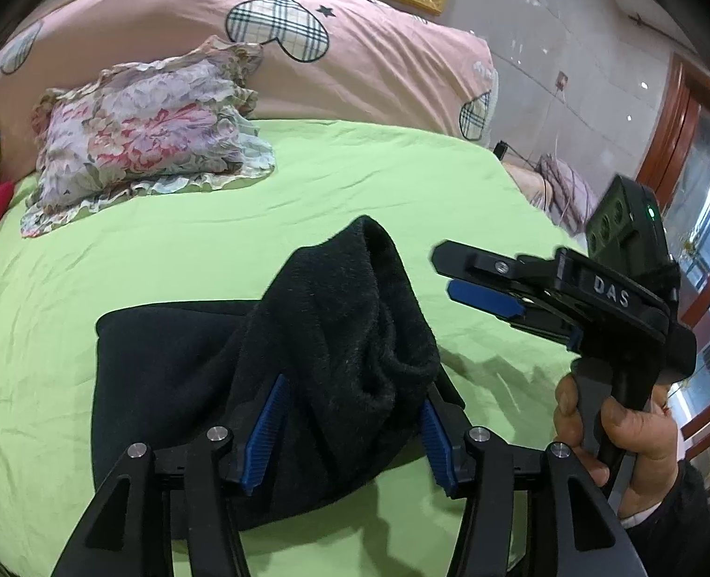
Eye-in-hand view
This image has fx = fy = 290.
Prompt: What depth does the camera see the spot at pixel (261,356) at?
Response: 11.6 centimeters

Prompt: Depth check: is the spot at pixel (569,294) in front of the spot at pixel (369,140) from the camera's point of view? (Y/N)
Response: Y

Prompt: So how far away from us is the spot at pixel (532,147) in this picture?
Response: 112.5 centimeters

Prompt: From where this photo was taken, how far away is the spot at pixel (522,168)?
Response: 114.6 centimeters

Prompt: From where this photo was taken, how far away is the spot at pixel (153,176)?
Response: 33.3 centimeters

